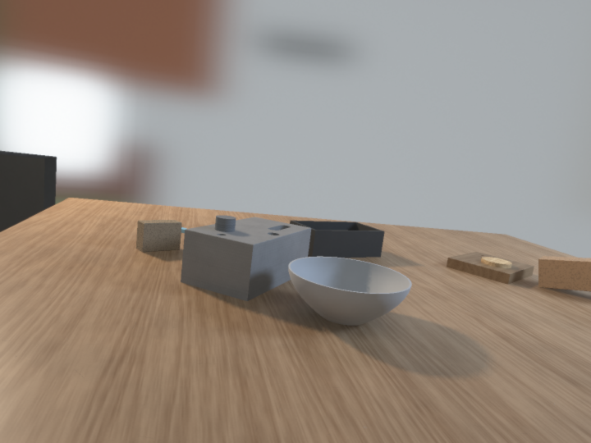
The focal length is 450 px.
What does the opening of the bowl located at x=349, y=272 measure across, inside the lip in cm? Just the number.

12.2

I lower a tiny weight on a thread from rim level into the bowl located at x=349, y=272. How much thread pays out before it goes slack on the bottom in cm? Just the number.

4.2

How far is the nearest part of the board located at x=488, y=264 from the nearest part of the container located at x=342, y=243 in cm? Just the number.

10.9

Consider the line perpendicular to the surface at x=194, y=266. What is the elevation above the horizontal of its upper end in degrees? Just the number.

0

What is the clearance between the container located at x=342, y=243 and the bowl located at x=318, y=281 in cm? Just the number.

16.8

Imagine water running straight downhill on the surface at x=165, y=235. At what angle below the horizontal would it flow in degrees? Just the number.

90

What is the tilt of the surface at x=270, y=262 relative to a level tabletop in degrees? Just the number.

90

